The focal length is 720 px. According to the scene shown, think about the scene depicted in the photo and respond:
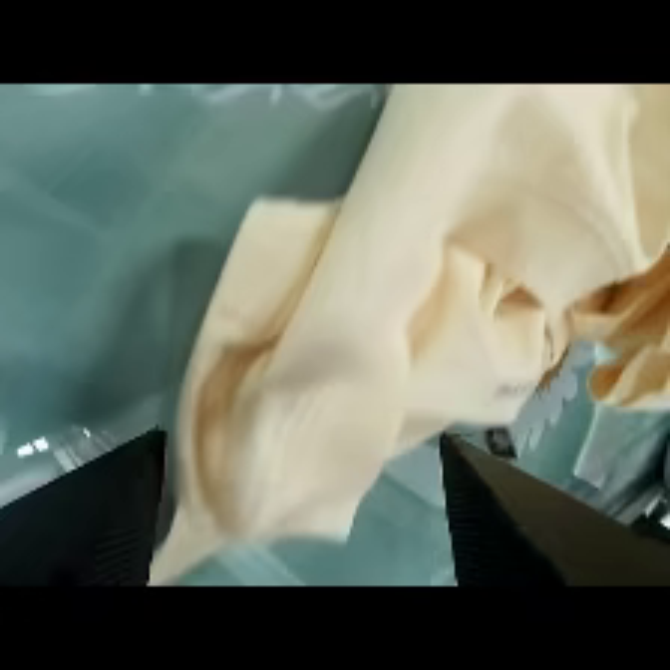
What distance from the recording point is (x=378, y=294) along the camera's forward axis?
0.170 m

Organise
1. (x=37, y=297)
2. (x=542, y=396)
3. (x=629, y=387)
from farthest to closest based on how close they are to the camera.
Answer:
(x=542, y=396) > (x=629, y=387) > (x=37, y=297)

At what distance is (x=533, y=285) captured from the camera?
0.684 feet

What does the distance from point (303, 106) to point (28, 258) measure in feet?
0.250

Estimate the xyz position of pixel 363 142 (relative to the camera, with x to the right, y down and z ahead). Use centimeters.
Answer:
(1.4, -5.5, 19.4)

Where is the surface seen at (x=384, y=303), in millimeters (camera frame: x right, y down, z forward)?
(17, -10, 171)

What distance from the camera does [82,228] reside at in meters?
0.148

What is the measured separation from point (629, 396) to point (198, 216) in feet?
0.636

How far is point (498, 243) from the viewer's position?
19.7 centimetres

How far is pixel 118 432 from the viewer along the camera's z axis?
174mm

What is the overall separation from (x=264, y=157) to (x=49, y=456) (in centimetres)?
8.6

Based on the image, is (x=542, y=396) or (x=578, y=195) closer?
(x=578, y=195)

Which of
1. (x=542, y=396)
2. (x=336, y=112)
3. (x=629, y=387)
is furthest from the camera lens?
(x=542, y=396)

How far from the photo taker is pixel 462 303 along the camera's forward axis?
7.57 inches

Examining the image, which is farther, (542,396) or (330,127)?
(542,396)

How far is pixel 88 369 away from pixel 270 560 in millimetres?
115

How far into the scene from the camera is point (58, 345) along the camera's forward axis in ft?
0.506

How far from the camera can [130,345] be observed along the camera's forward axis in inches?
6.58

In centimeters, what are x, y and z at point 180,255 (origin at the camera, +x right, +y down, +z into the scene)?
(-3.0, -2.1, 16.7)

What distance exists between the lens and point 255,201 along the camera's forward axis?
178 mm

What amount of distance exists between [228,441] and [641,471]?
0.524 m

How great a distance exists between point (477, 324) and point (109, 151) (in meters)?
0.105

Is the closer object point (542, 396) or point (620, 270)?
point (620, 270)
